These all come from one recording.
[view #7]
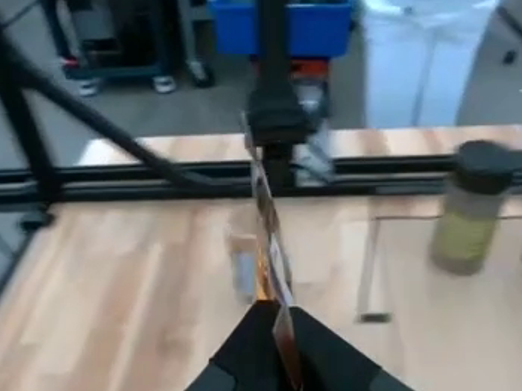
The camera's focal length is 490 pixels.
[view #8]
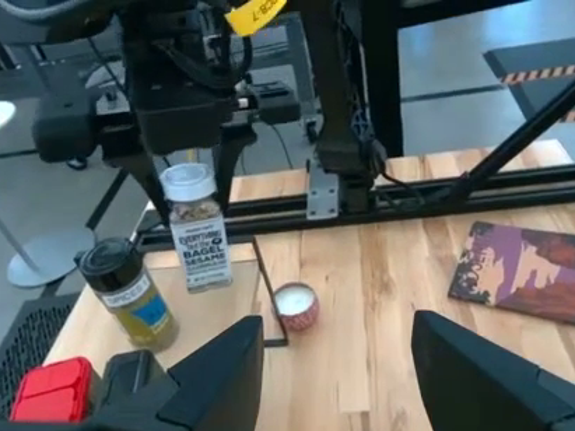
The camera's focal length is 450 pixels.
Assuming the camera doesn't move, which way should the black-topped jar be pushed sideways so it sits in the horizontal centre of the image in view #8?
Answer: Right
